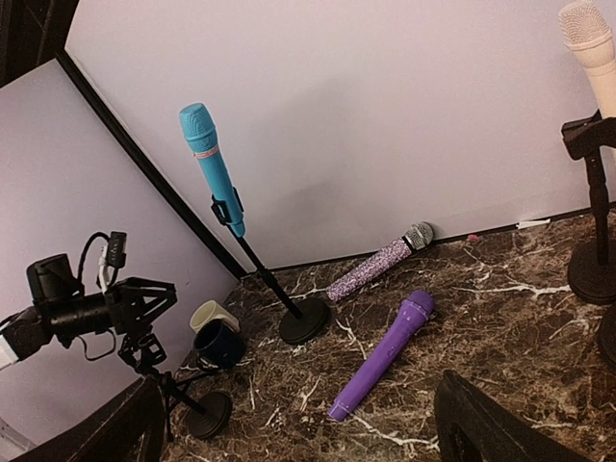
The spot at pixel 513,290 appears at a camera distance of 16 inches.
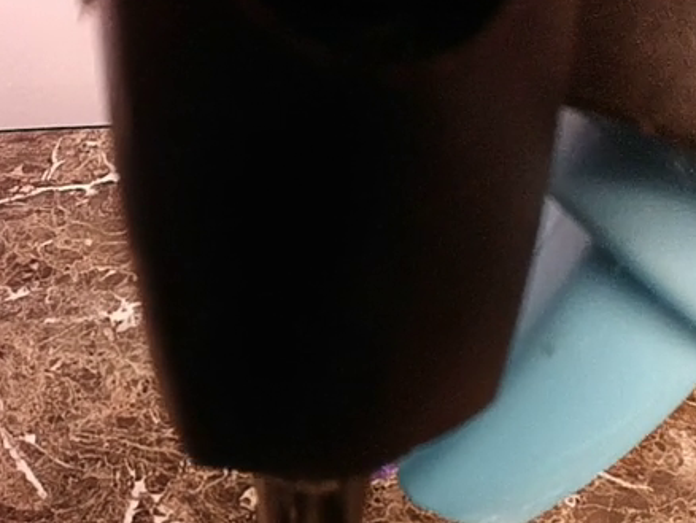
The spot at pixel 81,492 appears at a camera distance of 10 inches.
